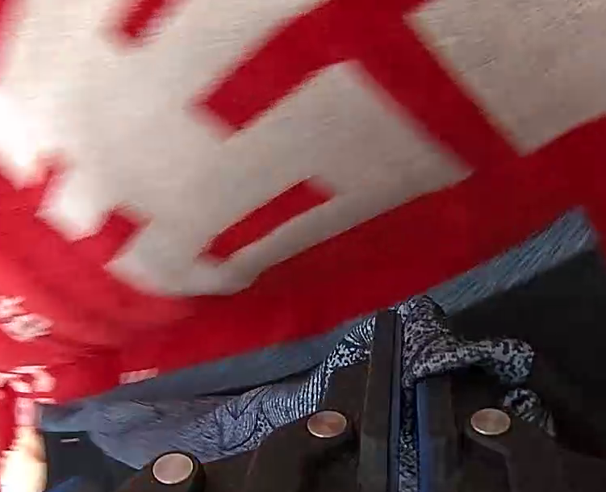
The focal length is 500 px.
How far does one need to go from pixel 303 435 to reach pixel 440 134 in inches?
4.30

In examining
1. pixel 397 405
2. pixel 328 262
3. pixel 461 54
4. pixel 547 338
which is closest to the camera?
pixel 397 405

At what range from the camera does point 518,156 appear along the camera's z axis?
0.522 feet

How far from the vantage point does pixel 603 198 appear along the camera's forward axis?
0.551 feet

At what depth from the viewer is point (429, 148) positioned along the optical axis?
0.161 meters

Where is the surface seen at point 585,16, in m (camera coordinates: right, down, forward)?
(0.072, -0.060, 0.105)

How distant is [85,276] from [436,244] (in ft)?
0.679

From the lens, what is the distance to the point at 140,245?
0.239m

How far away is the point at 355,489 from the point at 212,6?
0.117 meters

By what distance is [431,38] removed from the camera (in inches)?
4.80

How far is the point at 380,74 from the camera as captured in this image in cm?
13.5

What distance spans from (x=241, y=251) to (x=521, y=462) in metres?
0.185

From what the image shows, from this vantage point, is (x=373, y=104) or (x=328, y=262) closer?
(x=373, y=104)

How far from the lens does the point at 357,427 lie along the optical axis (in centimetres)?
8.5

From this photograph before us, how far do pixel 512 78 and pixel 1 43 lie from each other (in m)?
0.169

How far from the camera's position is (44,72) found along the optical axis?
0.488 ft

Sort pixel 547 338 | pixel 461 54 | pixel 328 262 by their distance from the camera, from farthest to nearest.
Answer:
pixel 328 262 > pixel 547 338 > pixel 461 54

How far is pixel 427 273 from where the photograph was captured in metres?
0.225

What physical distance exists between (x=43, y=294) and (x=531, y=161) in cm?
33.2

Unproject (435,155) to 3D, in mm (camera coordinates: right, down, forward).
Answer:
(45, -31, 164)

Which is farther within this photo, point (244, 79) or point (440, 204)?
point (440, 204)

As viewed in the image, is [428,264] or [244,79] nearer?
[244,79]

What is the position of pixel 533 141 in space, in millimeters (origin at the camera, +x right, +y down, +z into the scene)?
(76, -34, 151)
